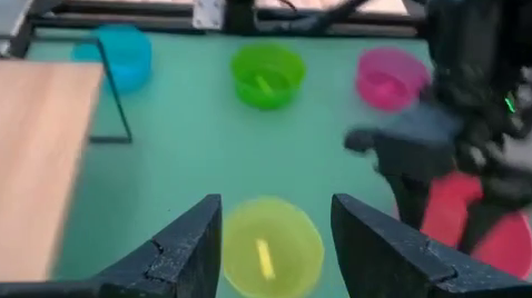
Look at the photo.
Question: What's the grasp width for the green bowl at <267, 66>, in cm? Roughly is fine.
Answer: 12 centimeters

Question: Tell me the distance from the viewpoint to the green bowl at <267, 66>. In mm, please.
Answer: 617 millimeters

